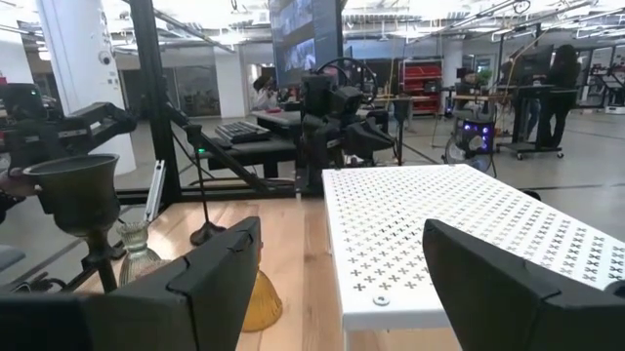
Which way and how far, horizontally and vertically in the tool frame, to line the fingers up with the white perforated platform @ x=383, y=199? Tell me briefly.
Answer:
The gripper should go 6.5cm to the right and 8.8cm down.
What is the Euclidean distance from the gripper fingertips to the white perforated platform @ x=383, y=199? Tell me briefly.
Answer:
Roughly 25.0cm.
